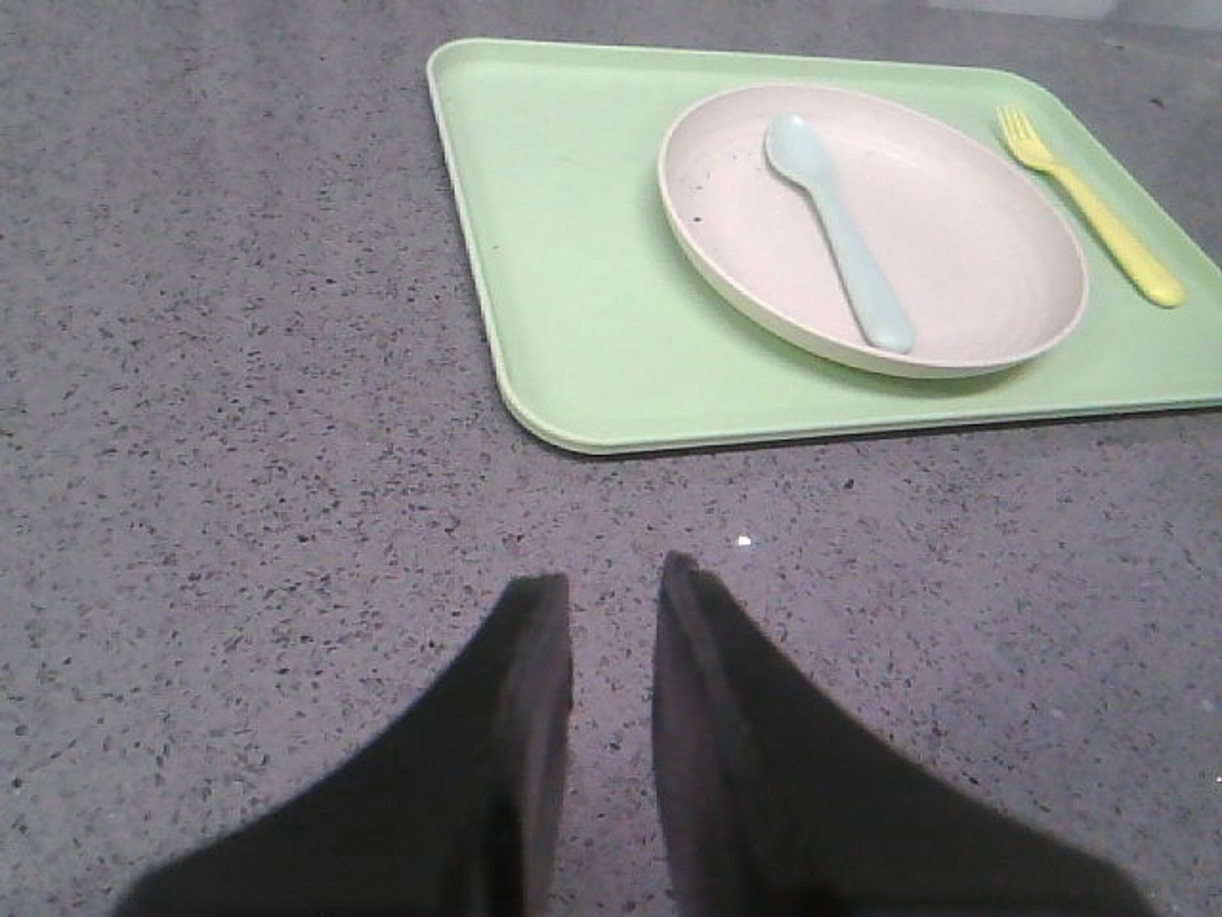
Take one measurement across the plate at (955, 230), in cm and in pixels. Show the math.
Actual size ≈ 19.2 cm
Edges: (660, 160), (1083, 309)
Apparent size = √((1083 - 660)² + (309 - 160)²) = 448 px
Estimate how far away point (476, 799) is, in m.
0.07
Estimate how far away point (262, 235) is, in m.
0.37
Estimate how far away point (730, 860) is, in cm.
7.5
